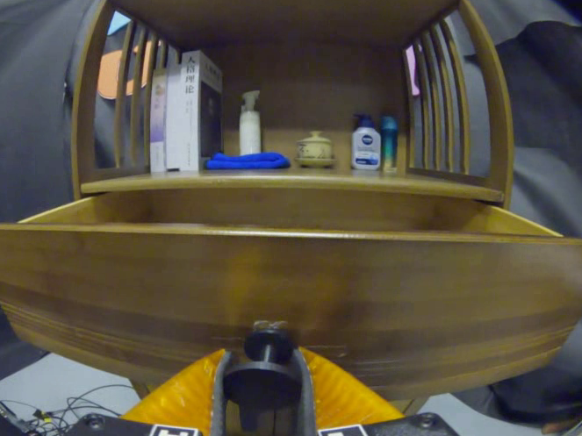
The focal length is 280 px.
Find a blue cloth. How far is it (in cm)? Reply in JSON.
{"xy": [265, 160], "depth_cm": 47.7}
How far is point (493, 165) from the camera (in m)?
0.25
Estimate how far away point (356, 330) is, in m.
0.14
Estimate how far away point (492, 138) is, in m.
0.24
